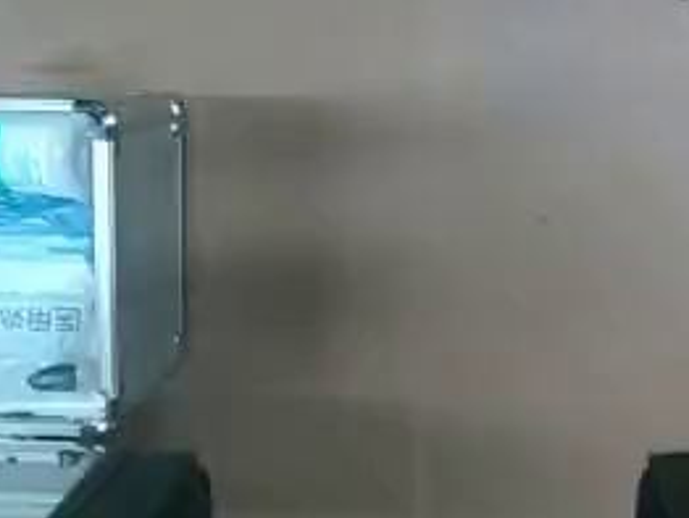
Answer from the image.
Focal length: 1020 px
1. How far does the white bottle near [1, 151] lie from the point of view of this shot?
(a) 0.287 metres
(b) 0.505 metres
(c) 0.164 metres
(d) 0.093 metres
b
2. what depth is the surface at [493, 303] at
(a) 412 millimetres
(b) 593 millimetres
b
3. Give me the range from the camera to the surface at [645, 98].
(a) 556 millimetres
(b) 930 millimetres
a
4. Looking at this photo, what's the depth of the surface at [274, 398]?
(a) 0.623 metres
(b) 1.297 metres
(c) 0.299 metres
a
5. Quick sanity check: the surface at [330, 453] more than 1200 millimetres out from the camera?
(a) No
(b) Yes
a
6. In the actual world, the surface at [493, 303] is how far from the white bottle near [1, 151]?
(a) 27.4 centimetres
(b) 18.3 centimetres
a
